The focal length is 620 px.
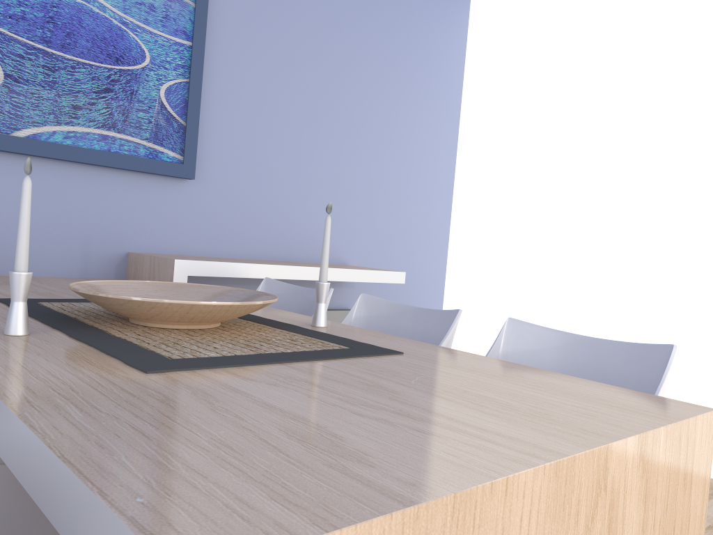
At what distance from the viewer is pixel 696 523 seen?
3.44 ft

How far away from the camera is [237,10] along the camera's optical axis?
117 inches

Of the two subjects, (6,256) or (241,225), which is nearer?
(6,256)

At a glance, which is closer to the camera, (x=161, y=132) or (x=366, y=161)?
(x=161, y=132)

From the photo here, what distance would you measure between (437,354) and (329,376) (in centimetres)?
40

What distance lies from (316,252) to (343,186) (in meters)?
0.42

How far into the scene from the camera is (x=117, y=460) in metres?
0.60

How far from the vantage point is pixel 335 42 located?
3.40m

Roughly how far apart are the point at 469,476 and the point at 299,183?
2788 millimetres

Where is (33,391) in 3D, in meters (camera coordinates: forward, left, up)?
(0.82, 0.43, -0.16)

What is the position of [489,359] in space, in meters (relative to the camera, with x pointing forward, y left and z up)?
(1.39, -0.30, -0.21)

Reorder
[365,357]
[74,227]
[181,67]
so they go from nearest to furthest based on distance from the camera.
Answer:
1. [365,357]
2. [74,227]
3. [181,67]

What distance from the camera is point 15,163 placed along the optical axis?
7.88ft

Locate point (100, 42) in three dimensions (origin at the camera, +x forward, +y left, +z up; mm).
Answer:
(2511, 1040, 913)

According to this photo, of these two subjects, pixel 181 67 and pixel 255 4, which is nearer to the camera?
pixel 181 67

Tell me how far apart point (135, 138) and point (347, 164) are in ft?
4.15

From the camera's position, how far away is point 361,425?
2.58 feet

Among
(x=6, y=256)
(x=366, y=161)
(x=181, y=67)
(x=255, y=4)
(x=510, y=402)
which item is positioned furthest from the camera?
(x=366, y=161)

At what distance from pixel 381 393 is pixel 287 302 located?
60.5 inches

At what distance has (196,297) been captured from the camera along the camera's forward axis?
1.71m

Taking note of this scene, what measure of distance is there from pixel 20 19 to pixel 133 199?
0.80 m

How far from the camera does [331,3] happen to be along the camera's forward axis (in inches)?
132

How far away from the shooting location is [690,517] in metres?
1.03
